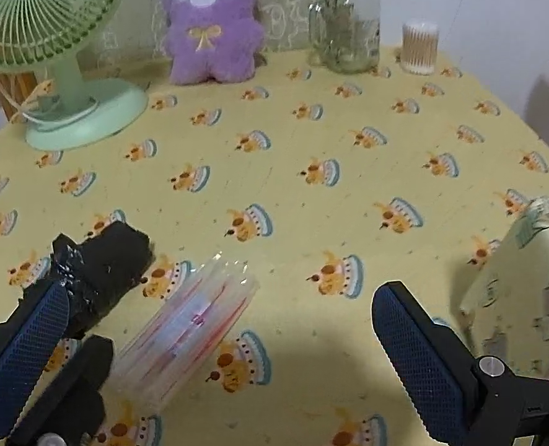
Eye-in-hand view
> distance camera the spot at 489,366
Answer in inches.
About 2.9 in
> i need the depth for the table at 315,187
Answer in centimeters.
About 31.9 cm
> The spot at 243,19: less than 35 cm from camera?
Nope
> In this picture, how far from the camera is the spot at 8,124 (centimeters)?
About 44.7 cm
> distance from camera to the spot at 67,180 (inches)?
About 13.5 in
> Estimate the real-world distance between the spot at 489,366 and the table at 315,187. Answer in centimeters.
About 25.3 cm
